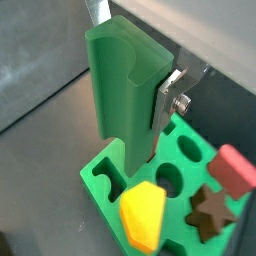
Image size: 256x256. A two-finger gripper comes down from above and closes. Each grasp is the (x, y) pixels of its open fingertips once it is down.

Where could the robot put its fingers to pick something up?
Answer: [[191, 184], [224, 243]]

